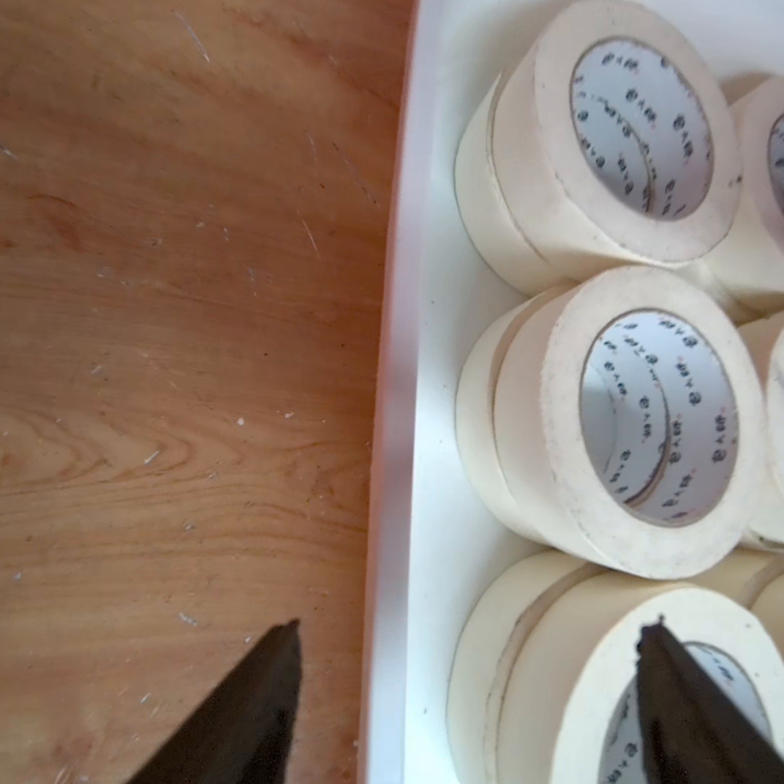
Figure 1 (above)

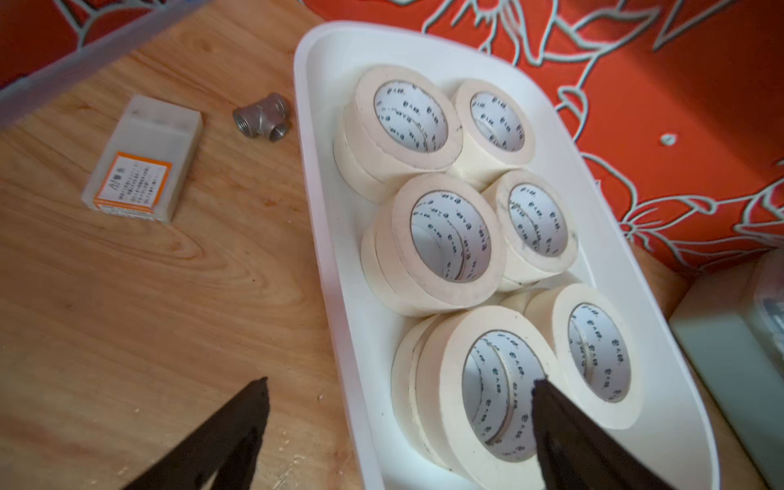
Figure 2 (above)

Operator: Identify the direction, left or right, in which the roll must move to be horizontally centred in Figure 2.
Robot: left
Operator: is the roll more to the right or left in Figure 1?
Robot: right
